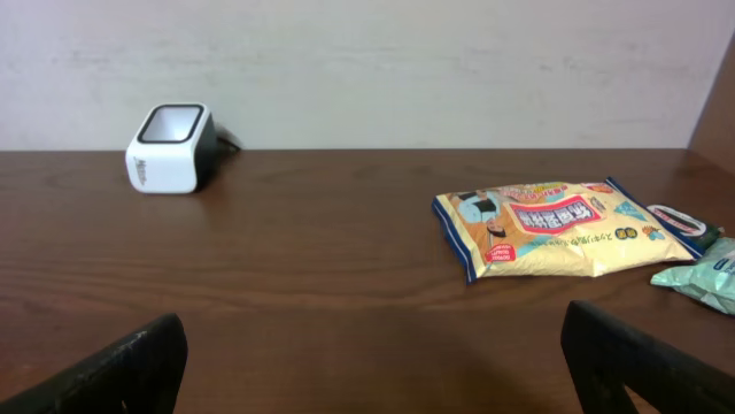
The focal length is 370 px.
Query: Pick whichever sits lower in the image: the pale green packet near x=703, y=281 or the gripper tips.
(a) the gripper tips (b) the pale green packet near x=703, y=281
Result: (a)
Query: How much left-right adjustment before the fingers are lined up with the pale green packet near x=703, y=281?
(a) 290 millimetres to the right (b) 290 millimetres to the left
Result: (a)
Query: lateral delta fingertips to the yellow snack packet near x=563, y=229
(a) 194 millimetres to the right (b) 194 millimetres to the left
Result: (a)
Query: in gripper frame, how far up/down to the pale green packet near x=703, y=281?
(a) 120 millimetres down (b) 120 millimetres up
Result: (a)
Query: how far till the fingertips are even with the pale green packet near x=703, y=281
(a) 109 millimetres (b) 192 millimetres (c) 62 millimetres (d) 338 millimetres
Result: (b)
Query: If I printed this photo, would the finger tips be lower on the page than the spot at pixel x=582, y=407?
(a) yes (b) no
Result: (b)
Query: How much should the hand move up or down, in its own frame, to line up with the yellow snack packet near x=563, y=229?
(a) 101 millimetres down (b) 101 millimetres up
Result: (a)
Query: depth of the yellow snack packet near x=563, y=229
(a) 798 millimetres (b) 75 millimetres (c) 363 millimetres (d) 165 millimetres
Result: (c)
